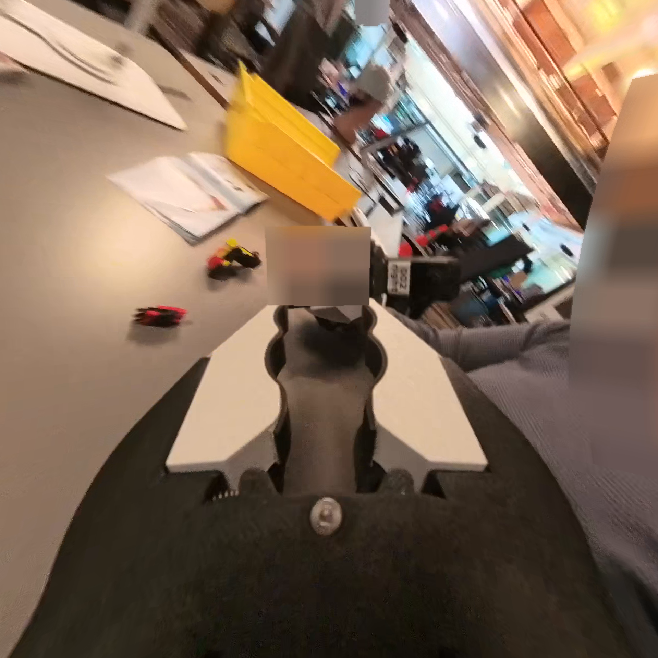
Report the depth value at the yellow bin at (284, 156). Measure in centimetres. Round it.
~52 cm.

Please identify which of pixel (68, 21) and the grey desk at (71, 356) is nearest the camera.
The grey desk at (71, 356).

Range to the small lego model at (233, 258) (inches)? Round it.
~13 in.

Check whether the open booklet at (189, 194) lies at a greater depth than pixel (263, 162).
Nope.

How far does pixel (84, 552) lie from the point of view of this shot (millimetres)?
~49 mm.

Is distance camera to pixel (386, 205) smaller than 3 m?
Yep.

